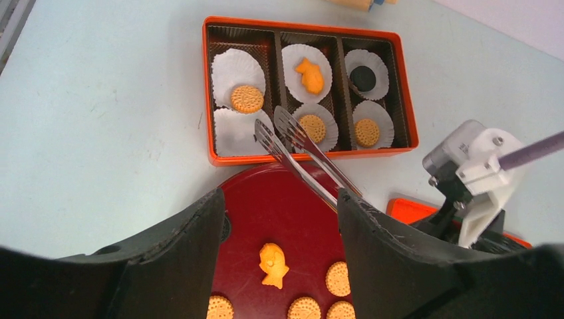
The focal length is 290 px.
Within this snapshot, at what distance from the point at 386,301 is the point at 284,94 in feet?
1.182

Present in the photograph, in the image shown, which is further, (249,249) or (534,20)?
(534,20)

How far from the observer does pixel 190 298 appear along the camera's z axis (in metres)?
0.094

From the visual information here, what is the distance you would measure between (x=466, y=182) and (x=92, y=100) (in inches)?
16.84

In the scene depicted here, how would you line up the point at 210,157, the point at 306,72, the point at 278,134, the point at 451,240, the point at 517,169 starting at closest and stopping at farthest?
1. the point at 517,169
2. the point at 451,240
3. the point at 210,157
4. the point at 278,134
5. the point at 306,72

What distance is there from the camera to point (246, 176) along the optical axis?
0.410 meters

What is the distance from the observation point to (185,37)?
0.427m

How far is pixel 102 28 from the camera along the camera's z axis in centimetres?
39.5

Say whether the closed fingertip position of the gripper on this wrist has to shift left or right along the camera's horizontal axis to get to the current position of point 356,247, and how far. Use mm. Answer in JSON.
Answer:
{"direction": "right", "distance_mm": 29}

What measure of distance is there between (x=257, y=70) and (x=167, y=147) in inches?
6.87

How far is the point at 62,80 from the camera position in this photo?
37.0cm

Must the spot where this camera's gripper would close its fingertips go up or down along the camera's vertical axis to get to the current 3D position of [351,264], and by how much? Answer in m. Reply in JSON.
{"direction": "down", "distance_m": 0.026}

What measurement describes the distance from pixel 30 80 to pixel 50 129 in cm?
6.8

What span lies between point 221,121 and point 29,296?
0.382 m

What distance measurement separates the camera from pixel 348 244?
0.124m

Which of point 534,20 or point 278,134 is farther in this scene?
point 534,20

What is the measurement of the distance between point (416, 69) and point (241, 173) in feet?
1.299

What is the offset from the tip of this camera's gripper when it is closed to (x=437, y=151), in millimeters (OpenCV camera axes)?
(93, -23, 19)

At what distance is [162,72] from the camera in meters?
0.409

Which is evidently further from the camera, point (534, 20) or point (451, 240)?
point (534, 20)

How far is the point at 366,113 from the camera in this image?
48.0cm

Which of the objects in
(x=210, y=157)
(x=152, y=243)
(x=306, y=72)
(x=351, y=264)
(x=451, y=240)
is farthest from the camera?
(x=306, y=72)

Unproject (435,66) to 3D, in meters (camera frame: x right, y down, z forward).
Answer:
(0.301, -0.187, 0.562)

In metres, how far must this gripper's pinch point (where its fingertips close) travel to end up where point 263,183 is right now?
0.273

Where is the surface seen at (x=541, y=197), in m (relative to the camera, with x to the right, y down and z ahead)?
(0.535, 0.077, 0.586)

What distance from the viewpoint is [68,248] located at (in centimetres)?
34.3

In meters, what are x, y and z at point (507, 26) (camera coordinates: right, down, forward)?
(0.488, -0.292, 0.616)
